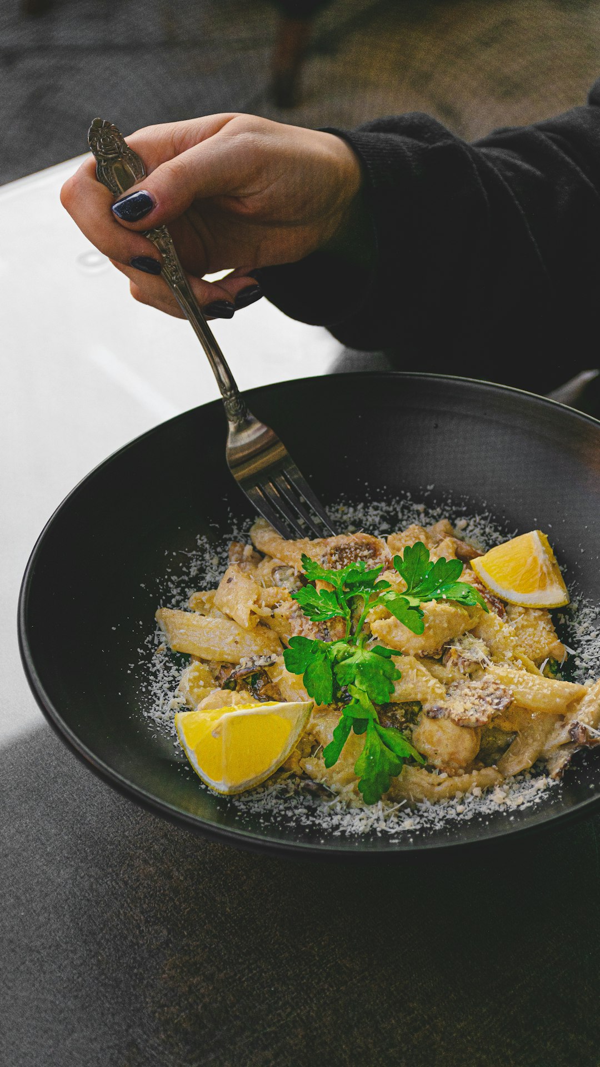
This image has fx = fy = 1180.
### Say which is nearer to the lens: the ornate fork handle near (118,183) or the yellow lemon wedge near (241,742).
The yellow lemon wedge is the nearer one.

### Say which is nearer to the lens: the parsley sprig near (361,661) or the silver fork near (245,429).
The parsley sprig is the nearer one.

### Say which is nearer to the lens: the point at (383,333) or the point at (571,853).
The point at (571,853) is the nearer one.

### Say which is nearer to the lens: the point at (436,817) or the point at (489,334).
The point at (436,817) is the nearer one.

### Measure the silver fork near (245,429) to the yellow lemon wedge near (241,742), straight line.
Around 16.8 cm.

